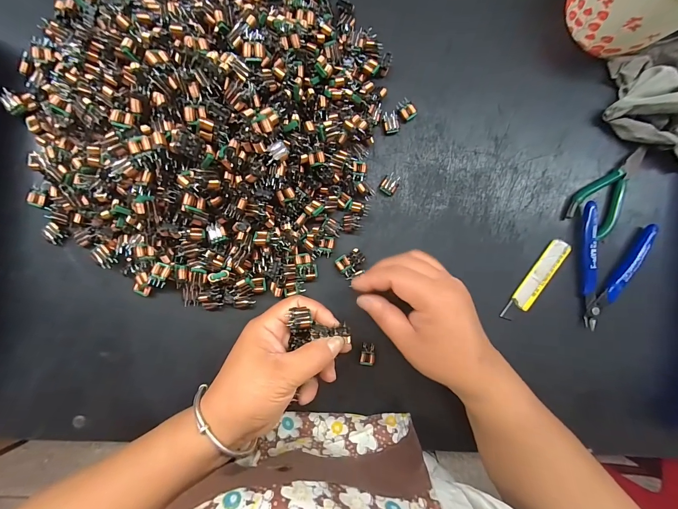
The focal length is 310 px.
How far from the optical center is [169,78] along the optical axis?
0.214 metres

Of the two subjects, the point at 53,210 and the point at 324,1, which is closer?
the point at 53,210

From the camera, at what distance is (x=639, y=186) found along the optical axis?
0.327 metres

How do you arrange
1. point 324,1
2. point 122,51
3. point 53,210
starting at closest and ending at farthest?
point 122,51
point 53,210
point 324,1

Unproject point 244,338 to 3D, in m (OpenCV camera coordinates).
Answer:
(-0.072, 0.064, 0.233)

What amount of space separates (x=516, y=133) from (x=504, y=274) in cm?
14.4

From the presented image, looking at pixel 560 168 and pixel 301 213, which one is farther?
pixel 560 168

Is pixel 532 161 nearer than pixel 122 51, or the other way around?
pixel 122 51

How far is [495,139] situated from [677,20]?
0.164m

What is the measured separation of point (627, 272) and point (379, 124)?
28.8cm

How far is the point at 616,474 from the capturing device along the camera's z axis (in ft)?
2.321

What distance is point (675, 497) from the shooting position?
610 millimetres

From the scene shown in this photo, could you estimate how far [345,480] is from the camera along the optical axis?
210 millimetres

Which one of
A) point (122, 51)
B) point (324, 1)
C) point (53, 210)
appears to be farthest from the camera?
point (324, 1)

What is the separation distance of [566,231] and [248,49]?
1.106 ft

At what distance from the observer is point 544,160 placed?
0.315 metres

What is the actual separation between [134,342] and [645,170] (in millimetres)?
543

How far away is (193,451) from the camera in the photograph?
0.693 ft

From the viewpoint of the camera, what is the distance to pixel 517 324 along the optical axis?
30.7cm

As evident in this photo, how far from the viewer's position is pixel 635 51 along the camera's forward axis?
0.305 m

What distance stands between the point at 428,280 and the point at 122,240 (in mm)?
262

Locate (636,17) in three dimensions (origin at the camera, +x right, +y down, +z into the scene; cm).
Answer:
(26.4, -21.0, 27.1)

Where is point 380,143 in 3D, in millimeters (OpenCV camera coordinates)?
(41, -110, 304)
